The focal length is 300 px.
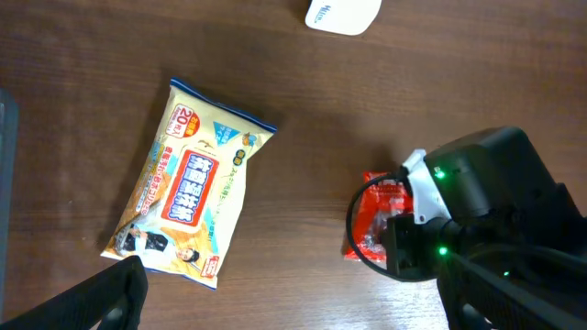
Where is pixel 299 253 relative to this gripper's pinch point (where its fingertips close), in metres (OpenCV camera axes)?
(0.009, 0.087, 0.316)

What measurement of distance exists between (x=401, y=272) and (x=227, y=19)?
37.3cm

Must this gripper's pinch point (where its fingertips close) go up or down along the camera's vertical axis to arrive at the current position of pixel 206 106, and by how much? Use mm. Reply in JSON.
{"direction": "up", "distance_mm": 104}

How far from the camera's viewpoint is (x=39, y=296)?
336mm

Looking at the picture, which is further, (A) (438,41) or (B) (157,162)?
(A) (438,41)

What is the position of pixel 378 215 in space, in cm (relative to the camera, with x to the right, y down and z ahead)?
(10.9, 6.4, 38.2)

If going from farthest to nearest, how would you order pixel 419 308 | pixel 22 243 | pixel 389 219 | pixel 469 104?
1. pixel 469 104
2. pixel 419 308
3. pixel 22 243
4. pixel 389 219

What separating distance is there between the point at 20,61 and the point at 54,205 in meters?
0.17

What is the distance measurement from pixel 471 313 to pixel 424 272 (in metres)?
0.25

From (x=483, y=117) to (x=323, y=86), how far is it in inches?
11.25

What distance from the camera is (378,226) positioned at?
1.246ft

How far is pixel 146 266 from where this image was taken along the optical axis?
0.35m

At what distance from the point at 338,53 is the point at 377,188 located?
20.2 cm

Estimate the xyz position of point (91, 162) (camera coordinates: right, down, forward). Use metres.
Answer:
(-0.241, -0.004, 0.351)

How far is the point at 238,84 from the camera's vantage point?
1.299ft

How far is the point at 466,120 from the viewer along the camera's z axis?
1.589 feet

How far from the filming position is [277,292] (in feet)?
1.32

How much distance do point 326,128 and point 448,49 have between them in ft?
0.82

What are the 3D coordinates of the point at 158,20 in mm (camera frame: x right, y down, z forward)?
(-171, -184, 373)

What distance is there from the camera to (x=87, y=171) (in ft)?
1.15

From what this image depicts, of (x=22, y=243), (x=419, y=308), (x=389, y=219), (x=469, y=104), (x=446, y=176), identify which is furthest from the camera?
(x=469, y=104)

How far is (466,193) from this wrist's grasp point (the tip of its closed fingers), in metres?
0.18

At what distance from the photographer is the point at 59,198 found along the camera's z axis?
1.123 ft

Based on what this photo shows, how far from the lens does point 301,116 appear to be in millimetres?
416

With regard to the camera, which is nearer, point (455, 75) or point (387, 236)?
point (387, 236)

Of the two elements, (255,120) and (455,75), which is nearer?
(255,120)

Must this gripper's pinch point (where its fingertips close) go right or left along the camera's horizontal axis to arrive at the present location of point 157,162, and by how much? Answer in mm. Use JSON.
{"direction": "left", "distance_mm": 153}
